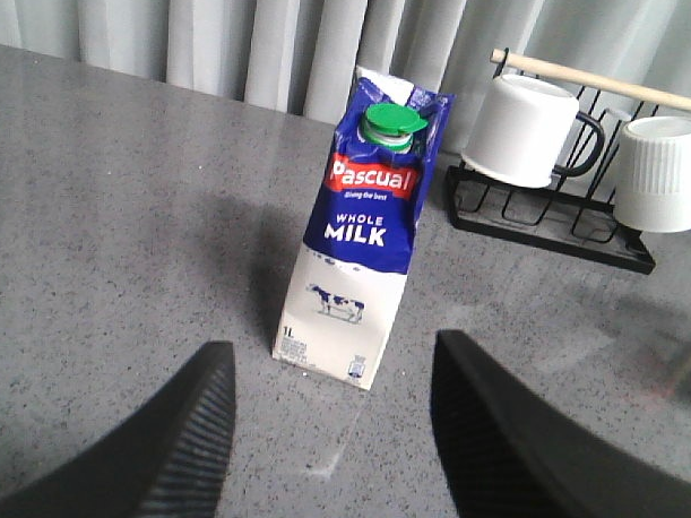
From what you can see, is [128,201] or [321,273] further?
[128,201]

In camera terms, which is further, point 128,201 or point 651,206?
point 651,206

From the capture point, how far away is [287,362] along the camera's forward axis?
0.400 m

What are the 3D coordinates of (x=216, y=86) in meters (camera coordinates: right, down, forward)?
(-0.177, -0.237, 0.755)

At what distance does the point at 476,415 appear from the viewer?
90 millimetres

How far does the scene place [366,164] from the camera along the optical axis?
0.304m

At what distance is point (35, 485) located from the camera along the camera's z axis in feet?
0.229

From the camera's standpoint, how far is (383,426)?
14.94 inches

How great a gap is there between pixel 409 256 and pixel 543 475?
0.865 feet

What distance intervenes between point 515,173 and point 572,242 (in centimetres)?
14.0

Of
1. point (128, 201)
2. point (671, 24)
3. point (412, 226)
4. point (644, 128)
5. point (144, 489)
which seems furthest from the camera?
point (671, 24)

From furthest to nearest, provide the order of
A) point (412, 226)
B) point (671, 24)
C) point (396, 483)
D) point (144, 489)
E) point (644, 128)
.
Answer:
point (671, 24) > point (644, 128) > point (396, 483) > point (412, 226) > point (144, 489)

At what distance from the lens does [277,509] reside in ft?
1.050

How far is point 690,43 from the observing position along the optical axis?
0.690m

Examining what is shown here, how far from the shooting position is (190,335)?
40.4cm

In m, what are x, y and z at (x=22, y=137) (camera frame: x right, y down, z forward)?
(-0.324, -0.122, 0.558)

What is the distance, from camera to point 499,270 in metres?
0.561

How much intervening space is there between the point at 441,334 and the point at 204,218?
437 millimetres

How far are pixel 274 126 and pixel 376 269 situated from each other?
0.428 meters

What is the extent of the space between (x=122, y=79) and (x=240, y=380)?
1.663ft

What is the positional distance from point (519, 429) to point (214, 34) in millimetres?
731

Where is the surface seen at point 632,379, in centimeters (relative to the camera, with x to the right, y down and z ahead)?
(24.1, 10.1, 47.3)

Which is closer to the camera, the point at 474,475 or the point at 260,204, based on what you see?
the point at 474,475
